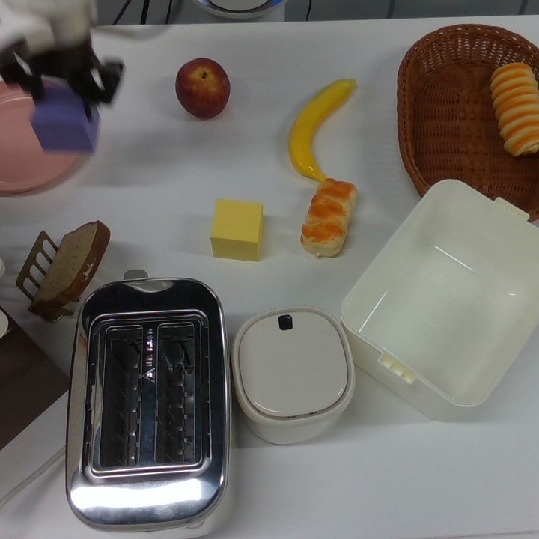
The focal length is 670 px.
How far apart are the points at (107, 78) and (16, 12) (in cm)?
15.0
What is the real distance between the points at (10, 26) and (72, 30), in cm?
5.6
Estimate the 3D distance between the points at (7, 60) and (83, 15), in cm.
14.8
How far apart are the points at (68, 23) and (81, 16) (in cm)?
1.5
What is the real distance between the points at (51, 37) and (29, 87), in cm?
15.5
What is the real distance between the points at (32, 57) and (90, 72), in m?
0.07
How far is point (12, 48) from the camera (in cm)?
61.0
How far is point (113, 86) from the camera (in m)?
0.74
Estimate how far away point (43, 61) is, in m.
0.67
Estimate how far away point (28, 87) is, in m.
0.76
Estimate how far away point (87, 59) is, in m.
0.70
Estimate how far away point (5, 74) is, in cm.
73.6
